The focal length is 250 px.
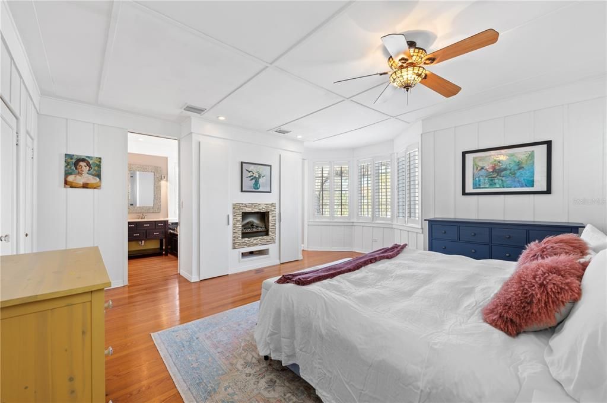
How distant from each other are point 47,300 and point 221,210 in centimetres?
357

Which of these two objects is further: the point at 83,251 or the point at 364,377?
the point at 83,251

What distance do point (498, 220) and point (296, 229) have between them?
3.53 m

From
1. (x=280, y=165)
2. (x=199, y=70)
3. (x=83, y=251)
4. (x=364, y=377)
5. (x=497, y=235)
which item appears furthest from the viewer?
(x=280, y=165)

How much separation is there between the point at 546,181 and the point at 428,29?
8.55 feet

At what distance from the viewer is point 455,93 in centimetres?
247

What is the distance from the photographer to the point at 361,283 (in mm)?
1944

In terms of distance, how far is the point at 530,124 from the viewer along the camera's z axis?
10.8ft

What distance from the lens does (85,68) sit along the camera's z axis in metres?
2.63

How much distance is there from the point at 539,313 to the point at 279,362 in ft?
5.72

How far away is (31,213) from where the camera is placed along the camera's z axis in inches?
120

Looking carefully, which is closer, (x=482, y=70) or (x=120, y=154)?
(x=482, y=70)

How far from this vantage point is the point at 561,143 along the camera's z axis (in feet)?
10.1

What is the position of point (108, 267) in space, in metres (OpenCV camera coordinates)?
(-2.93, 0.99, 3.82)

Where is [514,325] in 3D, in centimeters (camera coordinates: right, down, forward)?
(96, 56, 116)

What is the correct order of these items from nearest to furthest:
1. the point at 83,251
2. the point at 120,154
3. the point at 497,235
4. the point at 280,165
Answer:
the point at 83,251
the point at 497,235
the point at 120,154
the point at 280,165

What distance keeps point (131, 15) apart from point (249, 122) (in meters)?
2.51

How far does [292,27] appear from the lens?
79.4 inches

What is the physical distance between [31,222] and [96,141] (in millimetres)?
1349

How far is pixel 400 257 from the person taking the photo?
266 cm

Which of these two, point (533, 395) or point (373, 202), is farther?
point (373, 202)

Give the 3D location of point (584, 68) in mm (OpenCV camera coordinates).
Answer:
(2939, -1395, 2662)

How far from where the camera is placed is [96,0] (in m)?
1.75
